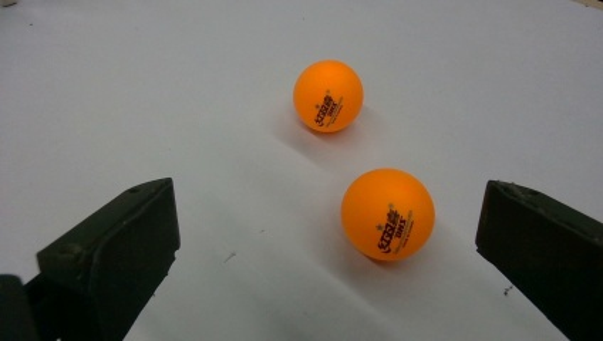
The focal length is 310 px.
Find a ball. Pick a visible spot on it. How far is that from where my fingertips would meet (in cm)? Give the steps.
Where the fingertips would meet: pixel (325, 188), depth ≈ 11.2 cm
Ball: pixel (388, 209), depth ≈ 11.8 cm
Forward = object depth − fingertip depth = 11.8 − 11.2 = 0.6 cm
Right of the fingertips ≈ 2.5 cm
Down from the fingertips ≈ 0.9 cm
Distance = √(forward² + right² + down²) = √(0.6² + 2.5² + 0.9²) = 2.7 cm
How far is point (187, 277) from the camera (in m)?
0.138
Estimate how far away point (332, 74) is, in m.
0.162
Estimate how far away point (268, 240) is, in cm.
15.0
